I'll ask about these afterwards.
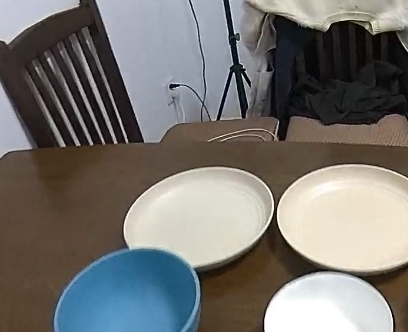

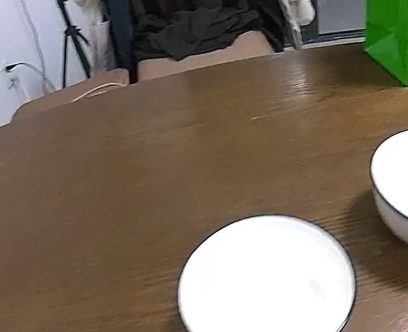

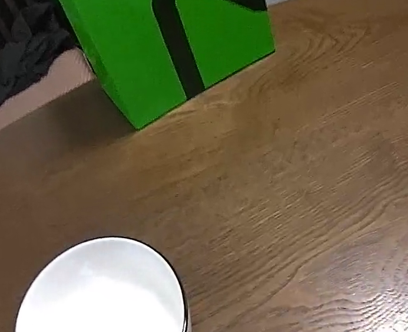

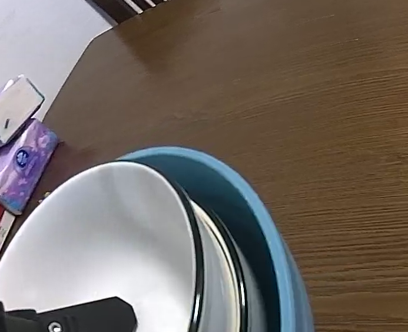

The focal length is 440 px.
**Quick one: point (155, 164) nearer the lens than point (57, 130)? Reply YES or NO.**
YES

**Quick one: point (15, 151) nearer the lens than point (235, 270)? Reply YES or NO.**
NO

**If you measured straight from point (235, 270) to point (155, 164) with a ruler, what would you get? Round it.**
6 centimeters

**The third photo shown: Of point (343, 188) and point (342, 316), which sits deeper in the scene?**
point (343, 188)

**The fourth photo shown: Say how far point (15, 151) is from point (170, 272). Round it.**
54 centimeters

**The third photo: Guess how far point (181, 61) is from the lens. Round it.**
41 centimeters

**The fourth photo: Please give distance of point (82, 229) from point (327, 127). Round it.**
25 centimeters

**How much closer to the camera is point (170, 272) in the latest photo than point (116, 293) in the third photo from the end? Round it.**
20 centimeters

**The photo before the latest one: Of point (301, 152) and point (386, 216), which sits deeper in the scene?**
point (301, 152)

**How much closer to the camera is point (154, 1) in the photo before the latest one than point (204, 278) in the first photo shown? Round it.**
14 centimeters

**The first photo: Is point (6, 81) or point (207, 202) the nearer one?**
point (207, 202)

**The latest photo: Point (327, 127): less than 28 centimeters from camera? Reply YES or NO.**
NO

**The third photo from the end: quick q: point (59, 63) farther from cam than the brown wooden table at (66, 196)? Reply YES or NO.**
YES

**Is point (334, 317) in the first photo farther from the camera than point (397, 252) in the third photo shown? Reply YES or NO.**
YES

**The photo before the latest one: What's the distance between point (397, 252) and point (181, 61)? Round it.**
26 centimeters

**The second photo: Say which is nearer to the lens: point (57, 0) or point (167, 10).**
point (167, 10)

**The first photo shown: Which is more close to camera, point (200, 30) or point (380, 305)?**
point (380, 305)

